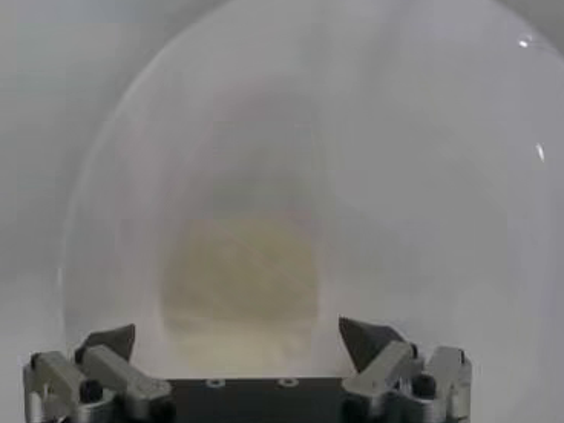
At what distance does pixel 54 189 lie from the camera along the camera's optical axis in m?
0.237

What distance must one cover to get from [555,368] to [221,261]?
0.682 feet

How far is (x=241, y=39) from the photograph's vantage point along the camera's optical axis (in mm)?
238

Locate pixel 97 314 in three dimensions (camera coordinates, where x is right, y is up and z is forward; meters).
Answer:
(-0.089, -0.050, 0.233)

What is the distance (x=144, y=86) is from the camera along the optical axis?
22.7cm

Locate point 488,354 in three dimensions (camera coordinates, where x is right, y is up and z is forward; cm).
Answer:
(11.8, -8.3, 30.9)

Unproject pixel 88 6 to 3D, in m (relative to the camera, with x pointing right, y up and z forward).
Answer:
(-0.095, 0.100, 0.236)

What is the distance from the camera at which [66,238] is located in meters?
0.222

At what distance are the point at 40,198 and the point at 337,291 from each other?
0.162 metres

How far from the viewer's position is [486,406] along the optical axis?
1.020ft

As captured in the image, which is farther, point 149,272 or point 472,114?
point 472,114

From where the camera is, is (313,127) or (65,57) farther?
(313,127)

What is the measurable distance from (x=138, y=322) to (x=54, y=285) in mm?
46

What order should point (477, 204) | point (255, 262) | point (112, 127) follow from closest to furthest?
1. point (112, 127)
2. point (255, 262)
3. point (477, 204)

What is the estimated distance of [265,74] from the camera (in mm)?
251

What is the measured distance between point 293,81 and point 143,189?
0.092 m

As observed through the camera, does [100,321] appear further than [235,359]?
No

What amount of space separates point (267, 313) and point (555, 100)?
0.189 m

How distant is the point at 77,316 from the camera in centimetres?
22.8

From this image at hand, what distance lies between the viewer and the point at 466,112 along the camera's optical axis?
0.288 m

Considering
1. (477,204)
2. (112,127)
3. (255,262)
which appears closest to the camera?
(112,127)

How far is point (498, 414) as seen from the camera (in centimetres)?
31.2

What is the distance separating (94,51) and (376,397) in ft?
0.651
